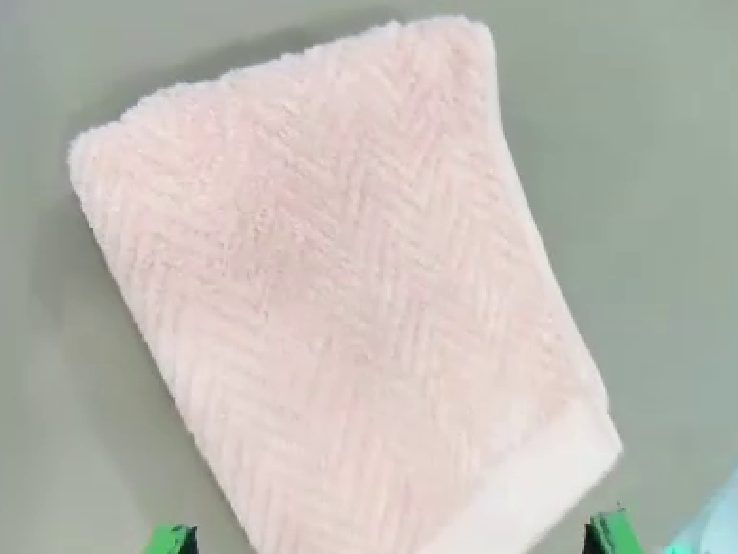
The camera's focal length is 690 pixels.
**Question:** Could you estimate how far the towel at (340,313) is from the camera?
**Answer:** 27.3 centimetres

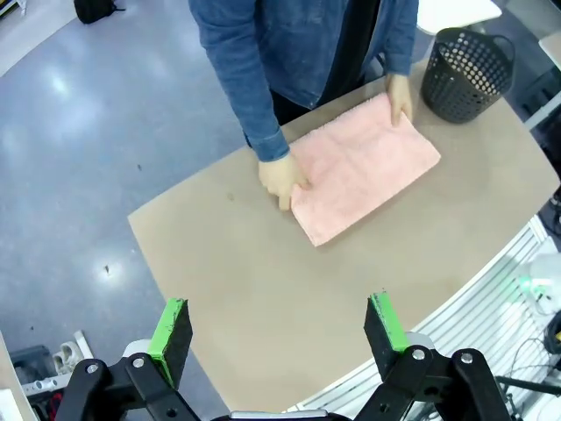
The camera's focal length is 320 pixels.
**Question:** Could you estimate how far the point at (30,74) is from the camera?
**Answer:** 203.6 centimetres

